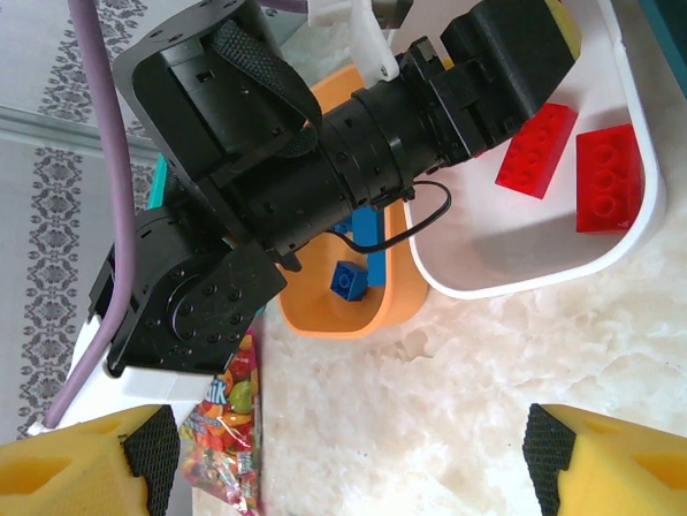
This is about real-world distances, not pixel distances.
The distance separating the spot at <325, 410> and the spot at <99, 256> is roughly 52.6 cm.
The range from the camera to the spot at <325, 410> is 50.3 cm.
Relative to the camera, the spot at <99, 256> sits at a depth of 79.1 cm.
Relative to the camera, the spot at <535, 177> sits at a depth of 31.3 cm.
